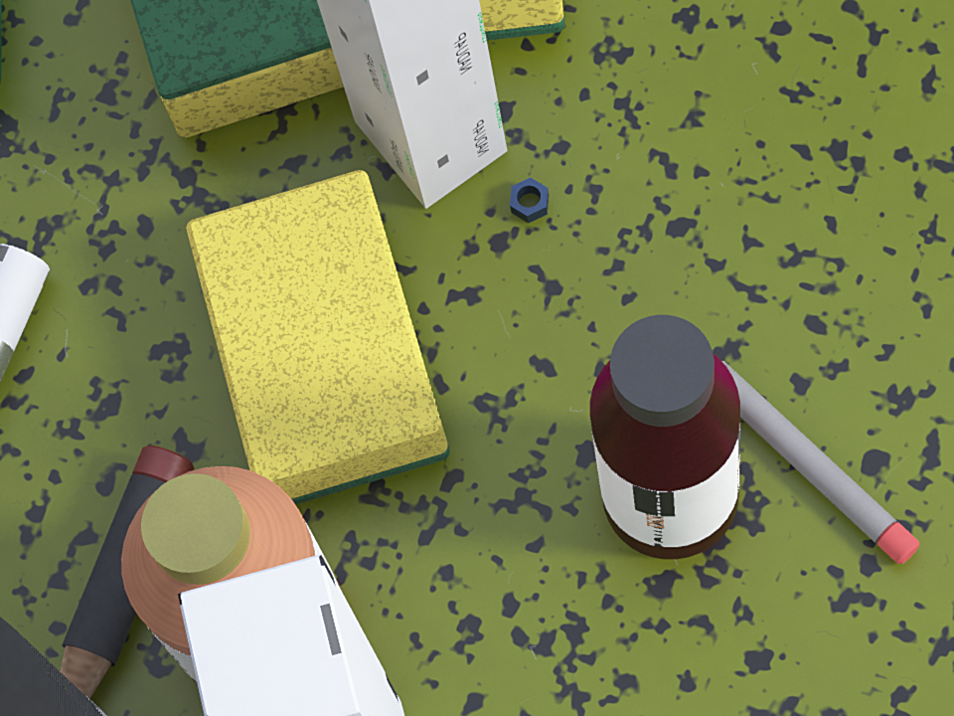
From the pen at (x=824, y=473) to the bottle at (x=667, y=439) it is eleven centimetres.
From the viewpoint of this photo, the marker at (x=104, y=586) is eighty-three centimetres away.
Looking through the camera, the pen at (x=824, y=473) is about eighty-three centimetres away.
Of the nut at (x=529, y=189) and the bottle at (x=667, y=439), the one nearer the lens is the bottle.
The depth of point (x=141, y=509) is seventy-seven centimetres.
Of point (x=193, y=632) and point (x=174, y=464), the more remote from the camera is point (x=174, y=464).
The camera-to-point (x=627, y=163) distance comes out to eighty-nine centimetres.
